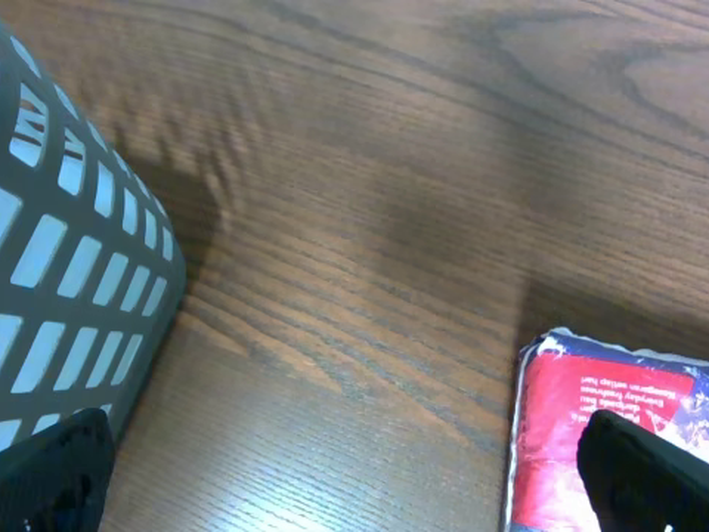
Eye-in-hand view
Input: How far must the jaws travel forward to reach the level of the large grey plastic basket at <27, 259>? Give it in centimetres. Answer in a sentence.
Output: For the fingertips to be even with the large grey plastic basket at <27, 259>, the arm must advance 6.5cm.
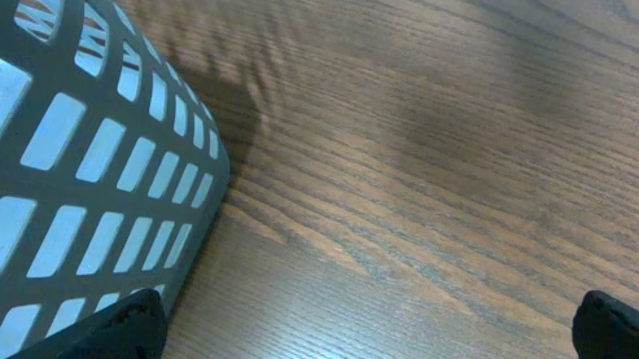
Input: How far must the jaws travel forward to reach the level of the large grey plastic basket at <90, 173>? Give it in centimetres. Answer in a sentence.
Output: For the fingertips to be even with the large grey plastic basket at <90, 173>, the arm must advance 6.5cm.
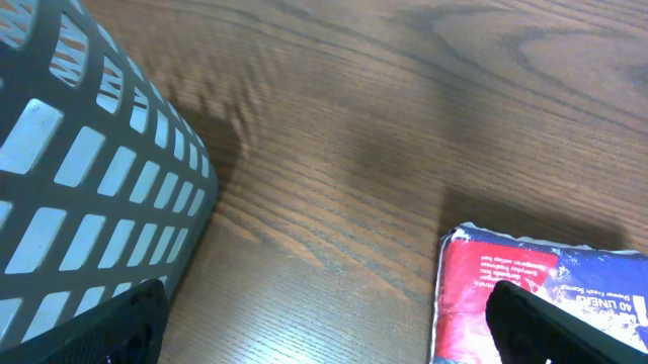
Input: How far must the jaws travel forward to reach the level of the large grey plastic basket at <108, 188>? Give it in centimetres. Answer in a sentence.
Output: For the fingertips to be even with the large grey plastic basket at <108, 188>, the arm must advance 6.5cm.
